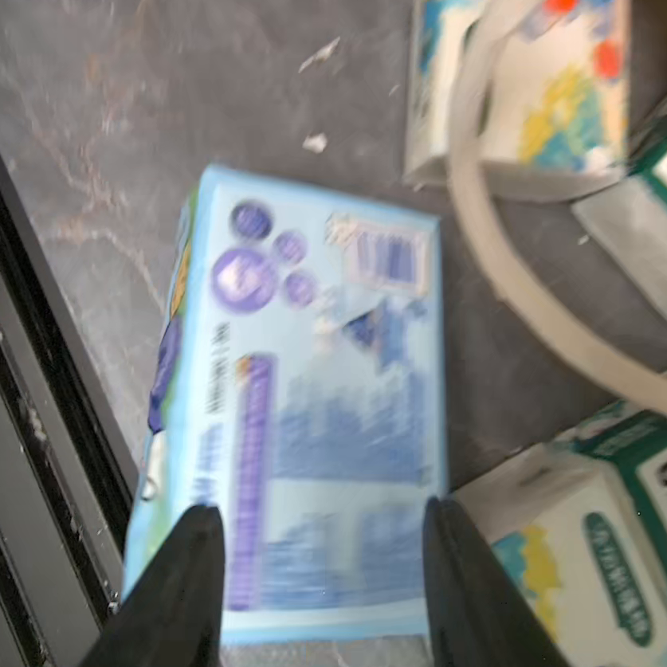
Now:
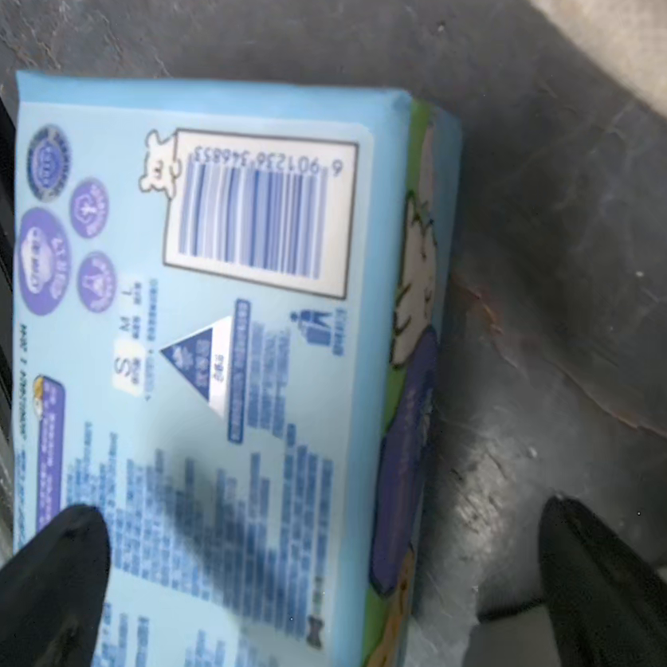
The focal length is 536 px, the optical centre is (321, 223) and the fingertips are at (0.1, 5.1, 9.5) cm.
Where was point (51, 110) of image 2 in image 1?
[249, 193]
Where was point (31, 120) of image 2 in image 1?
[230, 196]
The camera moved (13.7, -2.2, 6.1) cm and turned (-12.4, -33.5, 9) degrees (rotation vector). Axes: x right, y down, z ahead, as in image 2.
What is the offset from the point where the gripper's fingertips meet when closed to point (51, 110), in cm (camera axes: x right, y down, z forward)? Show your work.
Same point in image 1: (249, 193)
Lens distortion: small
Corrected for the turn = (249, 193) rotated by (12.4, 33.5, -9) degrees = (569, 47)
Disparity in x = 569 - 51 = 518 px
Pixels from centre = 569 - 321 = 248 px
Depth = (focal length * move right - pixels from centre * move ahead) / disparity = (536 * 13.7 - 248 * 6.1) / 518 = (7343.2 - 1512.8) / 518 = 5830.4 / 518 = 11.3 cm
Right of the camera ~ -5.7 cm
Down from the camera ~ -2.2 cm
Offset = (right, down, depth) - fingertips = (-5.7, -2.2, 11.3) - (0.1, 5.1, 9.5) = (-5.8, -7.3, 1.8) cm
Is that point where the fingertips would close? no
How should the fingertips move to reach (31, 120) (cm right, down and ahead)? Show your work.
Same point in image 1: (230, 196)
Lens distortion: small
Corrected for the turn = (230, 196) rotated by (12.4, 33.5, -9) degrees = (547, 56)
Disparity in x = 547 - 31 = 516 px
Pixels from centre = 547 - 321 = 226 px
Depth = (focal length * move right - pixels from centre * move ahead) / disparity = (536 * 13.7 - 226 * 6.1) / 516 = (7343.2 - 1378.6) / 516 = 5964.6 / 516 = 11.6 cm
Right of the camera = (x - centre x) * depth / focal length = (31 - 321) * 11.6 / 536 = -6.3 cm
Down from the camera = (y - centre y) * depth / focal length = (120 - 223) * 11.6 / 536 = -2.2 cm
Offset = (right, down, depth) - fingertips = (-6.3, -2.2, 11.6) - (0.1, 5.1, 9.5) = (-6.4, -7.3, 2.1) cm
Is that point where the fingertips would close? no
